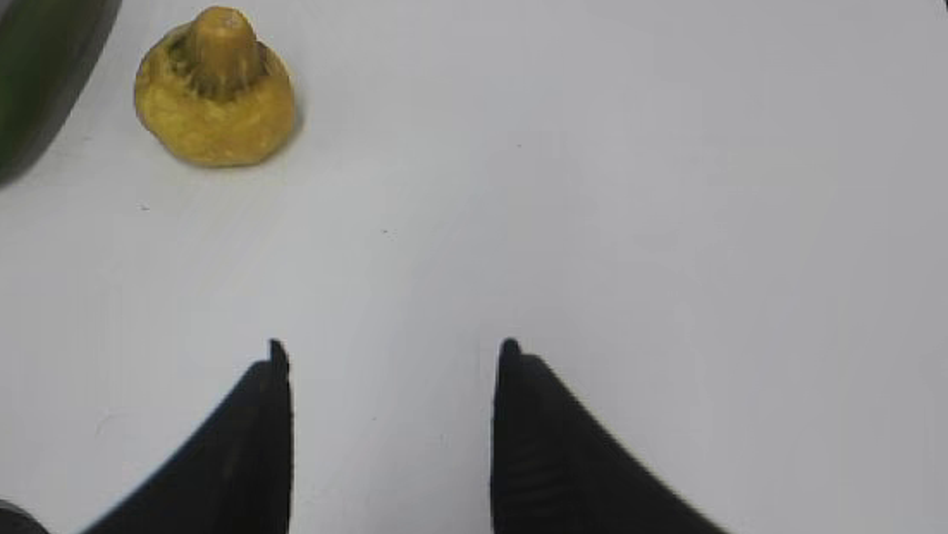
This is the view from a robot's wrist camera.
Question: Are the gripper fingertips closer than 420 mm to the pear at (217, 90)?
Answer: yep

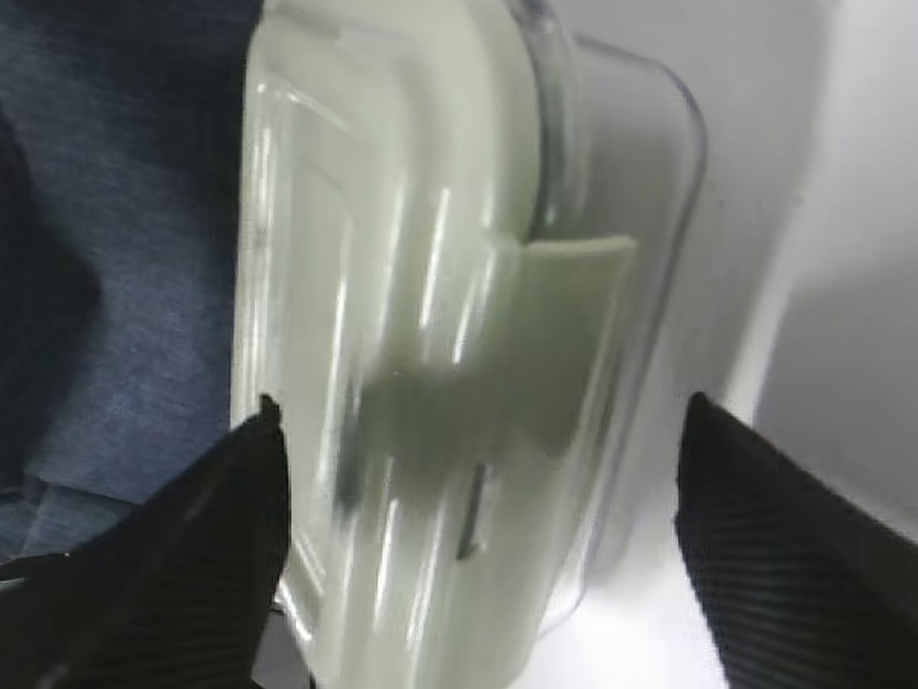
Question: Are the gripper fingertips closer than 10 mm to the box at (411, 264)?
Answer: nope

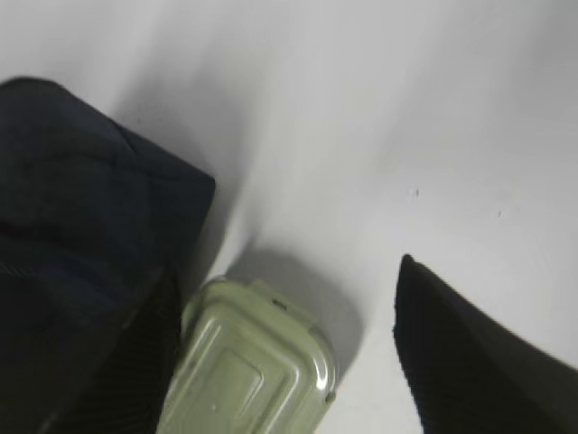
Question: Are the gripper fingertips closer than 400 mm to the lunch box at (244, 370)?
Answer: yep

